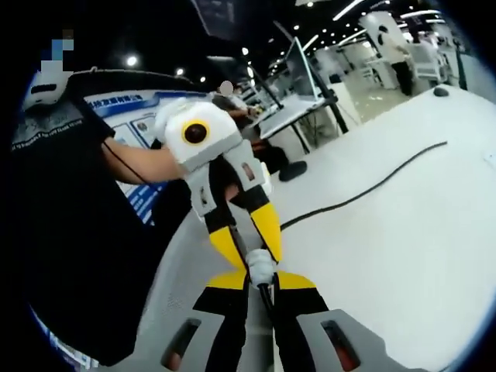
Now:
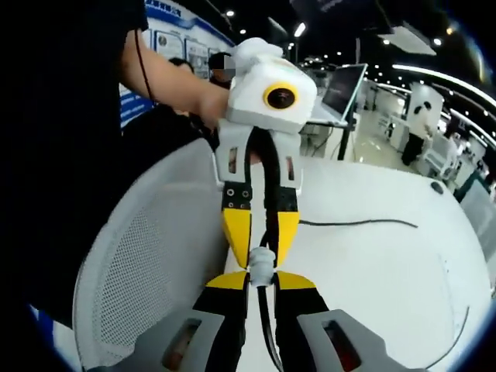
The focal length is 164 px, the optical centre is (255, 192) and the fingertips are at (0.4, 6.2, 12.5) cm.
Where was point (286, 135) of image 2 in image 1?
[233, 149]
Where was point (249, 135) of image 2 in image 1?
[209, 170]
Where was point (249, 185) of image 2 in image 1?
[225, 206]
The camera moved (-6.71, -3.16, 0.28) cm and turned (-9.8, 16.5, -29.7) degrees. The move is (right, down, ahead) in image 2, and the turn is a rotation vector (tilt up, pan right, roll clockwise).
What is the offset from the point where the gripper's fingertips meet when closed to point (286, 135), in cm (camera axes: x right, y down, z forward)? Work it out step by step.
In image 1: (233, 149)
Lens distortion: small
With the camera's turn undone = (233, 149) rotated by (9.8, -16.5, 29.7) degrees = (217, 95)
Disparity in x = 217 - 286 = -69 px
Pixels from centre = 217 - 255 = -38 px
Depth = (focal length × move right - pixels from centre × move ahead) / disparity = (164 × (-6.71) - (-38) × 0.28) / (-69) = (-1100.44 - (-10.64)) / (-69) = -1089.8 / (-69) = 15.8 cm
Right of the camera ≈ 3.1 cm
Down from the camera ≈ -5.9 cm
From the fingertips = (right, down, depth) - fingertips = (3.1, -5.9, 15.8) - (0.4, 6.2, 12.5) = (2.7, -12.1, 3.3) cm
Would closing now pinch that exact spot? no
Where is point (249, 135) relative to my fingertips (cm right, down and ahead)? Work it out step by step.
In image 1: (209, 170)
Lens distortion: small
With the camera's turn undone = (209, 170) rotated by (9.8, -16.5, 29.7) degrees = (179, 100)
Disparity in x = 179 - 249 = -70 px
Pixels from centre = 179 - 255 = -76 px
Depth = (focal length × move right - pixels from centre × move ahead) / disparity = (164 × (-6.71) - (-76) × 0.28) / (-70) = (-1100.44 - (-21.28)) / (-70) = -1079.16 / (-70) = 15.4 cm
Right of the camera ≈ -0.6 cm
Down from the camera ≈ -5.7 cm
From the fingertips = (right, down, depth) - fingertips = (-0.6, -5.7, 15.4) - (0.4, 6.2, 12.5) = (-1.0, -11.9, 2.9) cm
Would closing now pinch that exact spot? no
